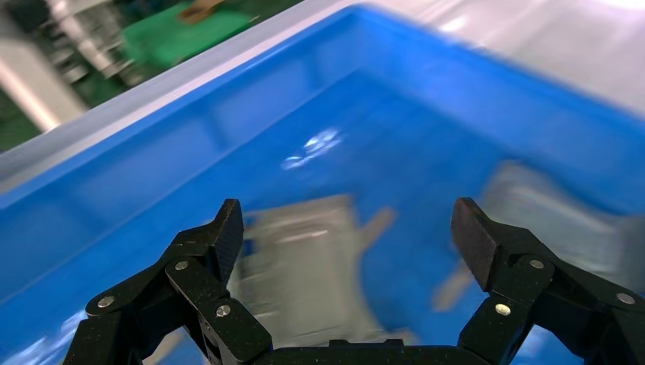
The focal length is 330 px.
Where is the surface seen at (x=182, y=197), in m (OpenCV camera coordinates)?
(-0.127, 0.010, 0.299)

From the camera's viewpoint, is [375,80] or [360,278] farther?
[375,80]

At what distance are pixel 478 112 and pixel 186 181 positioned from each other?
0.278 meters

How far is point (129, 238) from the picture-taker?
0.278 m

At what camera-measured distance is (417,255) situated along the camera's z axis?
0.247 meters

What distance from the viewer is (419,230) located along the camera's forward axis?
0.850ft

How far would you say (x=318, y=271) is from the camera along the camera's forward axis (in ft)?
0.809

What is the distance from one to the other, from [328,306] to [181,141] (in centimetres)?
18.1

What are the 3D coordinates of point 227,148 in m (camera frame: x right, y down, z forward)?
(-0.092, -0.037, 0.319)

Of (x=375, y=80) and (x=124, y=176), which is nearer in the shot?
(x=124, y=176)

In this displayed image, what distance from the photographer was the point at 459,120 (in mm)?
323

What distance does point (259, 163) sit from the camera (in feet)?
1.039

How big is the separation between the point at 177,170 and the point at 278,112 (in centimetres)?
11.4

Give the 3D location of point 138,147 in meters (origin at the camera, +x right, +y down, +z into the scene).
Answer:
(-0.145, -0.030, 0.259)

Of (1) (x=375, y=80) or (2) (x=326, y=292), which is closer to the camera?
(2) (x=326, y=292)

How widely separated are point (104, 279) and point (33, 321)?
5.2cm

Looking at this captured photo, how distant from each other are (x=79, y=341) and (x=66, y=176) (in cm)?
20.3

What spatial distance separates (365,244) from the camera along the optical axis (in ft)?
0.844

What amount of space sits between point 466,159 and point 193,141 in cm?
24.3

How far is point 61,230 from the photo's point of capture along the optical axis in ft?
0.826

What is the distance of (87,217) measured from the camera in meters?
0.260
